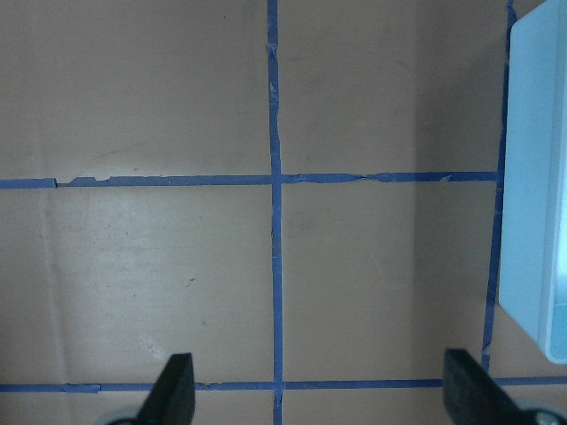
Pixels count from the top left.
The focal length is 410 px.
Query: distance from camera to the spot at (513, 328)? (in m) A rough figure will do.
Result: 0.47 meters.
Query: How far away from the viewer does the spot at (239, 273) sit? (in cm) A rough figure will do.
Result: 45 centimeters.
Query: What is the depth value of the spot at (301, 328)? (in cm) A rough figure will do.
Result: 47 centimeters.
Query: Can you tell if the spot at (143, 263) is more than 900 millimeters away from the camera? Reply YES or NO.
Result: NO.
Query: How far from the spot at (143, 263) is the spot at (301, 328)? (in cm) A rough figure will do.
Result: 19 centimeters.
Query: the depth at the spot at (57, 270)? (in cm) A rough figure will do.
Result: 45 centimeters.
